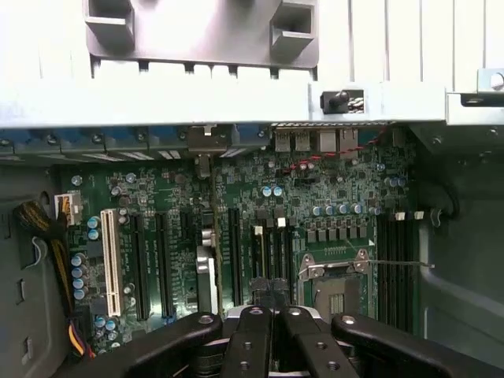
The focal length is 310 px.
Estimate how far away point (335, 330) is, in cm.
9.7
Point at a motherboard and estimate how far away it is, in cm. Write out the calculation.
Location: (170, 243)
Opposite edges: (72, 259), (416, 214)
Size in pixels = √((416 − 72)² + (259 − 214)²) = 347 px
Physical size ≈ 30.4 cm
Distance = focal length × physical size ÷ size in pixels = 310 × 30.4 ÷ 347 = 27.2 cm
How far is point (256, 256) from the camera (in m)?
0.279
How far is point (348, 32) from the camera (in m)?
0.309
